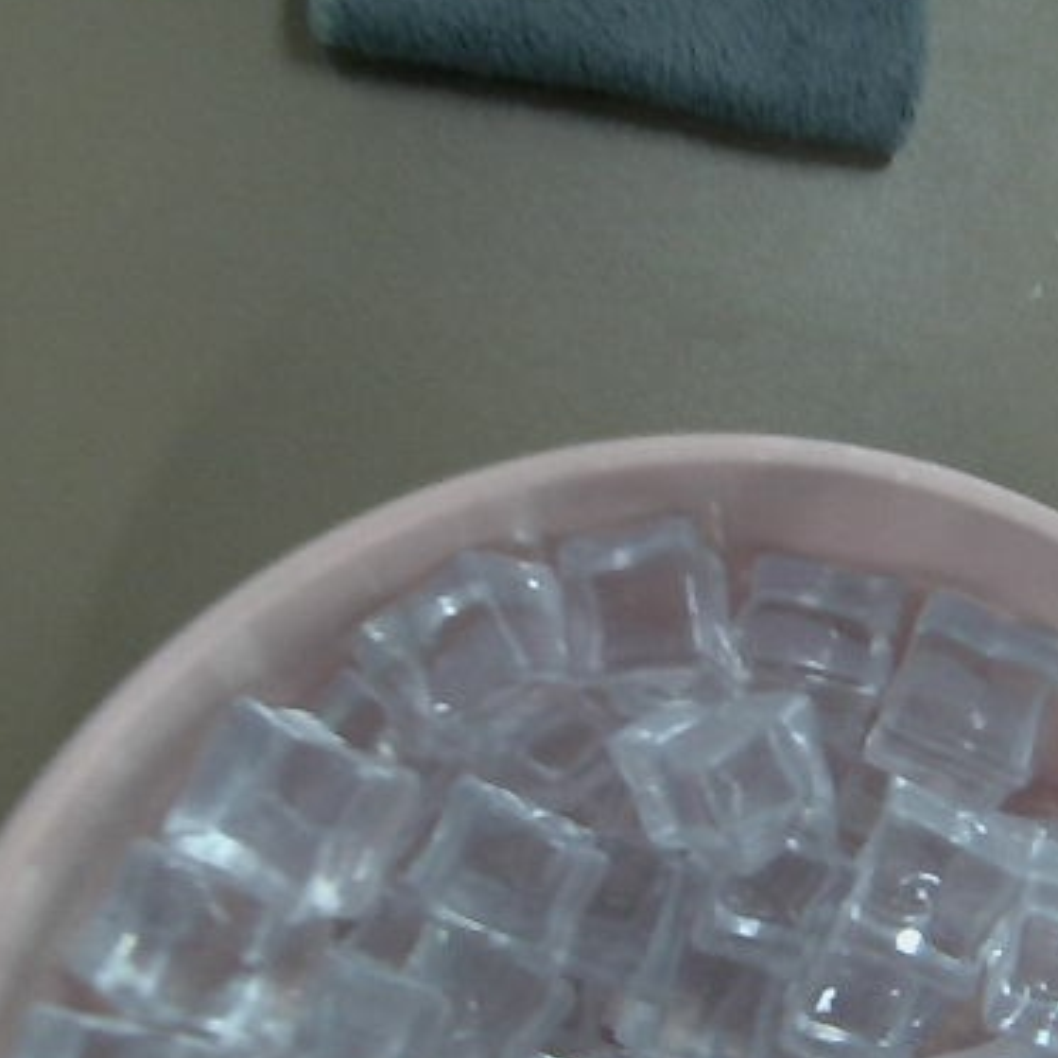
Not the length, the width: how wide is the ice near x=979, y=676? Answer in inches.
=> Roughly 0.9in
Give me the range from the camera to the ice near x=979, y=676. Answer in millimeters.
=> Roughly 192mm
